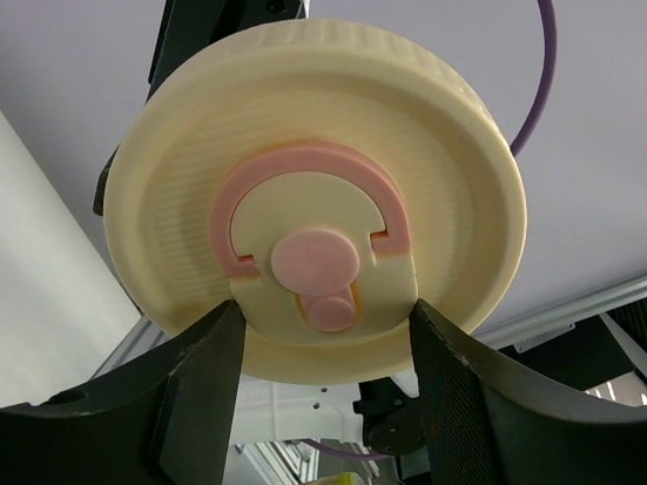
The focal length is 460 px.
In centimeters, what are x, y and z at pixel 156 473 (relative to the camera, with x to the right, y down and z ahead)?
(-2.8, 3.9, 7.5)

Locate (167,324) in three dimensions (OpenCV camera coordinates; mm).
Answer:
(-50, 26, 146)

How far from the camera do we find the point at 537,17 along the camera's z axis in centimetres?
59.9

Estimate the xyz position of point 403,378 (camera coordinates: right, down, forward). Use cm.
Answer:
(7.3, 12.5, 41.9)

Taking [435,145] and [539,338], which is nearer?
[435,145]

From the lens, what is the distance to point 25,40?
642 millimetres

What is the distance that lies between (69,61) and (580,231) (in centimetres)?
80.2

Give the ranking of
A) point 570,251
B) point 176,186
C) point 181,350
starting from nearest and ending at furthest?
point 181,350 < point 176,186 < point 570,251

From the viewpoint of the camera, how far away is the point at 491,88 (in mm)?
637

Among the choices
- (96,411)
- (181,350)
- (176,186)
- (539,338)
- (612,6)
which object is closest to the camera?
(96,411)

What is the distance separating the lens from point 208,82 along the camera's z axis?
107 millimetres

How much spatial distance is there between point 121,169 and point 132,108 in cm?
62.3

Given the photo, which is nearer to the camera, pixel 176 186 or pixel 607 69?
pixel 176 186

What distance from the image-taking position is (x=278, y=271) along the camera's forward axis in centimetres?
12.7

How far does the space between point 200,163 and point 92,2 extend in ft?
2.130

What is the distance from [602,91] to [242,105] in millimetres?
681

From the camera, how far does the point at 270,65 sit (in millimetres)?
104

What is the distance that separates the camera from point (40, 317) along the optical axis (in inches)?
21.49

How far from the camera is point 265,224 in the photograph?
0.402ft

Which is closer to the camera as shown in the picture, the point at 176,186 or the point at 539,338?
the point at 176,186

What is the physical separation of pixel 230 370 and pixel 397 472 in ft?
14.987

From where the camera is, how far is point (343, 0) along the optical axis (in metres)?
0.604

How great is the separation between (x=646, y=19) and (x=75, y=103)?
79.1cm
